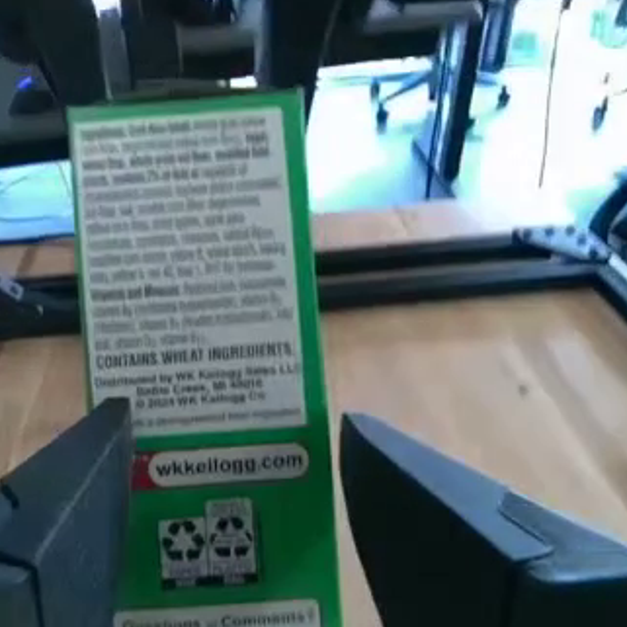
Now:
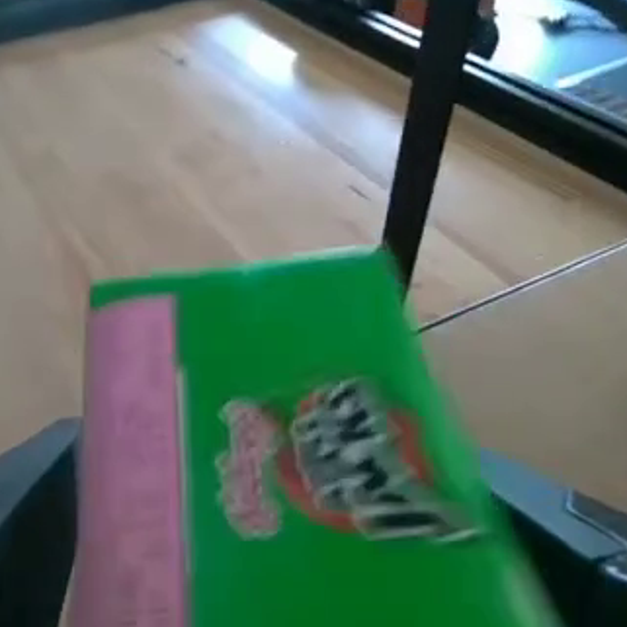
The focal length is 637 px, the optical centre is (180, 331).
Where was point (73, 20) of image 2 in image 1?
[420, 296]
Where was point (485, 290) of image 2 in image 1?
out of view
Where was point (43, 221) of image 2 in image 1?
hidden
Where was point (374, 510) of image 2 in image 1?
moved
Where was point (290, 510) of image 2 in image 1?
moved
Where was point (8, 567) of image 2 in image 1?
on the gripper
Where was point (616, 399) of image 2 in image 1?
out of view
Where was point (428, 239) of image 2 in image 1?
out of view
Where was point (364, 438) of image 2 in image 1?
moved
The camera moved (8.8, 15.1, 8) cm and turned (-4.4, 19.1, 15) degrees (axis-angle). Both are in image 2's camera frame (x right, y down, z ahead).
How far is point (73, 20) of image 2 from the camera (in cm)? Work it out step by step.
Match in image 1: (420, 296)
Lens distortion: small
Corrected for the turn = (420, 296) rotated by (4.4, -19.1, -15) degrees = (178, 219)
Shift in y = 219 − 20 = 199 px
Pixels from centre = 219 − 331 = -112 px
Depth = (focal length × move down − pixels from centre × move ahead) ÷ shift = (637 × 15.1 − (-112) × 8) ÷ 199 = (9618.7 − (-896)) ÷ 199 = 10514.7 ÷ 199 = 52.8 cm
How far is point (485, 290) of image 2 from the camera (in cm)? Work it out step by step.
Match in image 1: out of view, so can't triangulate
Depth ≈ 26.2 cm
